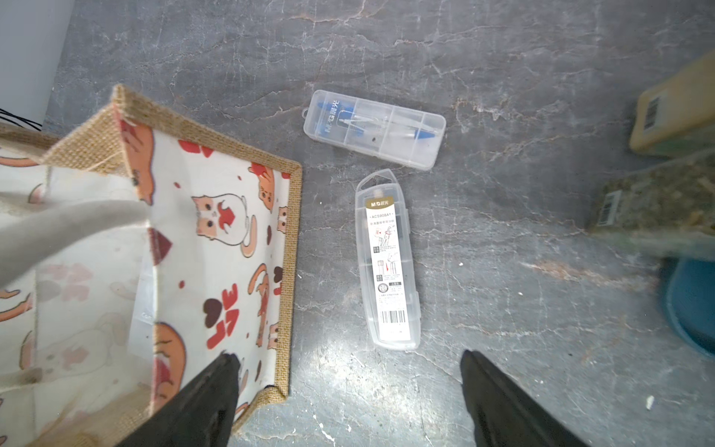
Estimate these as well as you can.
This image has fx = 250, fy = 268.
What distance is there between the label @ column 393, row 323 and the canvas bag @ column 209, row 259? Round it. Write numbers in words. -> fourteen centimetres
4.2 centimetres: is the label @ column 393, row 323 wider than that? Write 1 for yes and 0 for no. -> 0
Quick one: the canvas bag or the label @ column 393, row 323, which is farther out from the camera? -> the label
